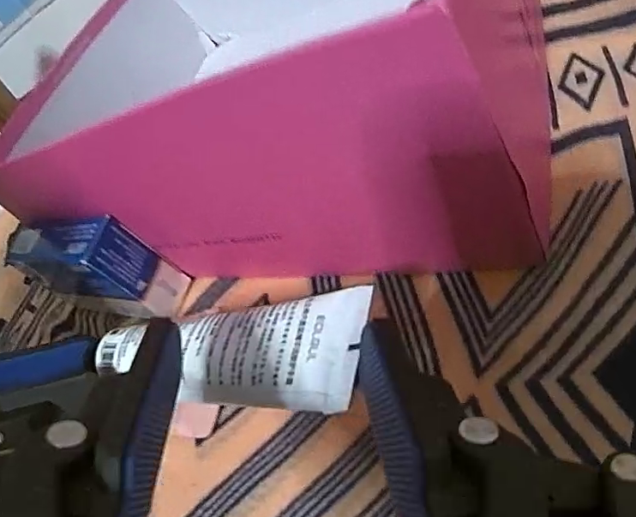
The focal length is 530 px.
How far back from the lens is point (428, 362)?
17.5 centimetres

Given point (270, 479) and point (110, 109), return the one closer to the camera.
point (270, 479)

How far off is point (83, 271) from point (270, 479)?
13.1 centimetres

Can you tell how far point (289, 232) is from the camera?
20.2 centimetres

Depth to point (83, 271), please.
23.2 centimetres

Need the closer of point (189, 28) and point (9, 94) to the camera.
point (189, 28)

